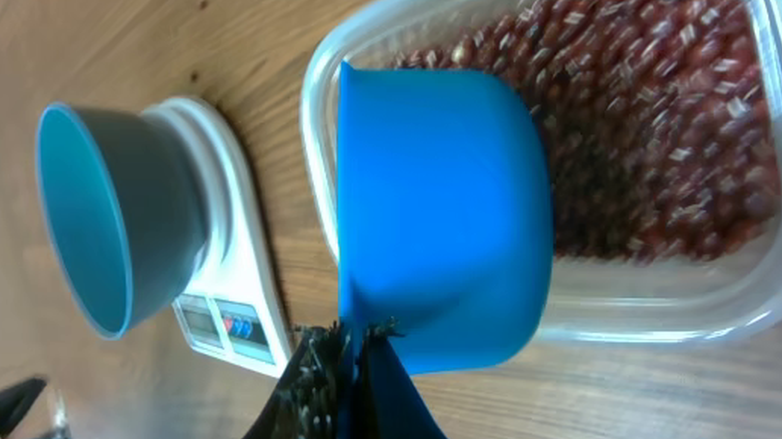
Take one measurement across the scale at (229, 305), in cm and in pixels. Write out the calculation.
Real span ≈ 22.0 cm
Edge pixels: (179, 98), (240, 365)
Apparent span = √((240 − 179)² + (365 − 98)²) = 274 px
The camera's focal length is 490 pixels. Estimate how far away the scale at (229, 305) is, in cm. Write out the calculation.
Distance from the camera = focal length × real span ÷ apparent span = 490 × 22.0 ÷ 274 = 39.3 cm
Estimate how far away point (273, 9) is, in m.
0.314
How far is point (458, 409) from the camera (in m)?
0.269
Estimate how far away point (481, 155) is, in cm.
11.1
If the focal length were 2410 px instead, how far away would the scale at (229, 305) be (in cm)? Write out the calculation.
Distance from the camera = focal length × real span ÷ apparent span = 2410 × 22.0 ÷ 274 = 193.5 cm
